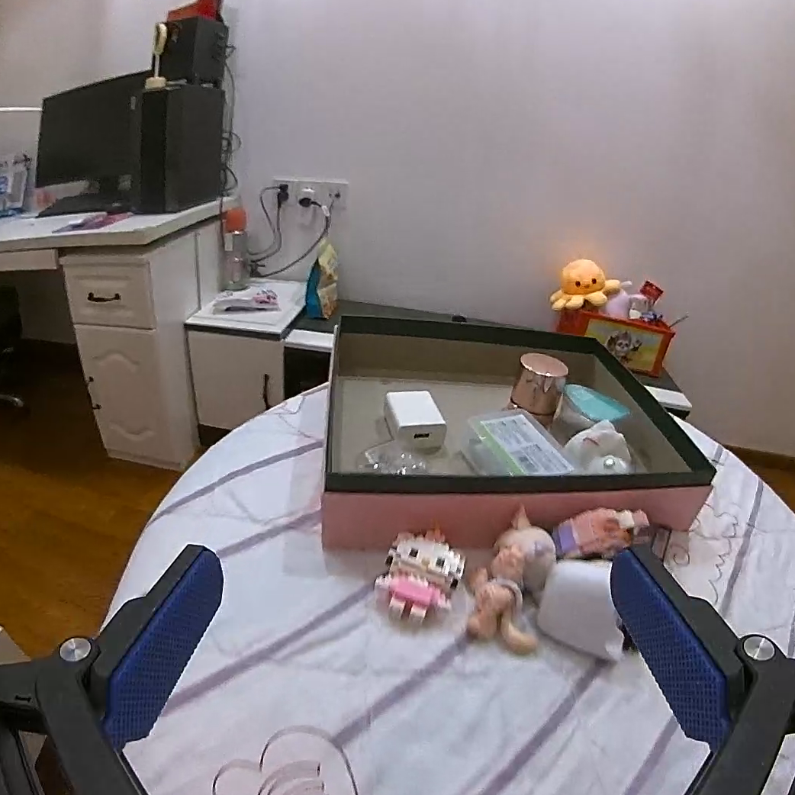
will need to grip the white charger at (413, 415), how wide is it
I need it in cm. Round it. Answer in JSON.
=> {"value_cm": 4}
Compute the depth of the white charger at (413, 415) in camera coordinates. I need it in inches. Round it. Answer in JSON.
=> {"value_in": 14}
